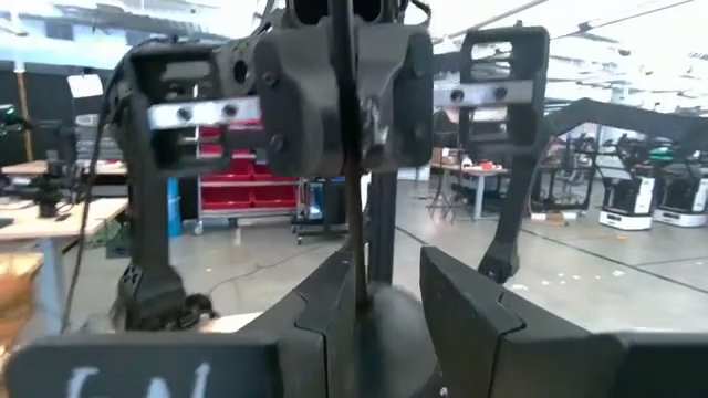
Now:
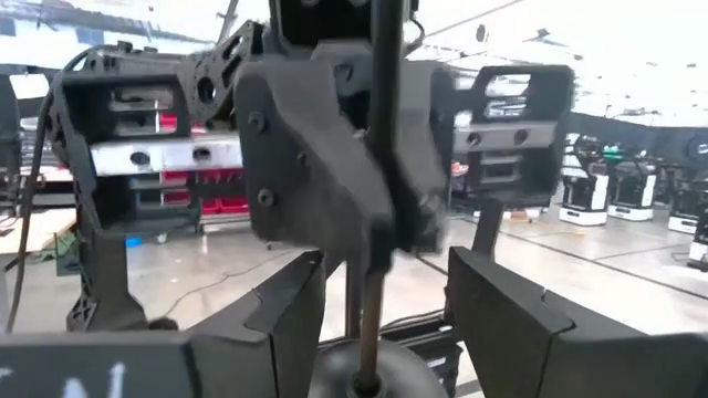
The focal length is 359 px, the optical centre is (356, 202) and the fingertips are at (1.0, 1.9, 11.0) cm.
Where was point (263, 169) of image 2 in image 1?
[274, 118]
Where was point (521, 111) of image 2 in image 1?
[507, 74]
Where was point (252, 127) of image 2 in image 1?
[266, 85]
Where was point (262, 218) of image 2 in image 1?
[276, 160]
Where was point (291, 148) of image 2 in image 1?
[294, 100]
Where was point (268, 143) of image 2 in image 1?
[277, 96]
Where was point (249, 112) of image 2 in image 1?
[263, 72]
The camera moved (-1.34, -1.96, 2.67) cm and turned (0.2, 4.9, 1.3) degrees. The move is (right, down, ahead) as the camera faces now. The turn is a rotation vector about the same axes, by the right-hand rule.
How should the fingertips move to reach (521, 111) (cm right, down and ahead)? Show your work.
In image 1: (507, 74)
Lens distortion: small
Corrected for the turn = (507, 74) rotated by (-0.2, -4.9, -1.3) degrees = (469, 76)
Shift in x = 469 − 521 = -52 px
Pixels from centre = 469 − 356 = 113 px
Depth = (focal length × move right − pixels from centre × move ahead) ÷ shift = (359 × (-1.34) − 113 × 2.67) ÷ (-52) = (-481.06 − 301.71) ÷ (-52) = -782.77 ÷ (-52) = 15.1 cm
Right of the camera = (x − centre x) × depth ÷ focal length = (521 − 356) × 15.1 ÷ 359 = 6.9 cm
Down from the camera = (y − centre y) × depth ÷ focal length = (111 − 202) × 15.1 ÷ 359 = -3.8 cm
Offset = (right, down, depth) − fingertips = (6.9, -3.8, 15.1) − (1.0, 1.9, 11.0) = (5.9, -5.7, 4.1) cm
Between the fingers? no
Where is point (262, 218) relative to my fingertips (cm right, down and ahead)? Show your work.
In image 1: (276, 160)
Lens distortion: small
Corrected for the turn = (276, 160) rotated by (-0.2, -4.9, -1.3) degrees = (242, 163)
Shift in y = 163 − 218 = -55 px
Pixels from centre = 163 − 202 = -39 px
Depth = (focal length × move down − pixels from centre × move ahead) ÷ shift = (359 × (-1.96) − (-39) × 2.67) ÷ (-55) = (-703.64 − (-104.13)) ÷ (-55) = -599.51 ÷ (-55) = 10.9 cm
Right of the camera = (x − centre x) × depth ÷ focal length = (262 − 356) × 10.9 ÷ 359 = -2.9 cm
Down from the camera = (y − centre y) × depth ÷ focal length = (218 − 202) × 10.9 ÷ 359 = 0.5 cm
Offset = (right, down, depth) − fingertips = (-2.9, 0.5, 10.9) − (1.0, 1.9, 11.0) = (-3.9, -1.4, -0.1) cm
Between the fingers? maybe
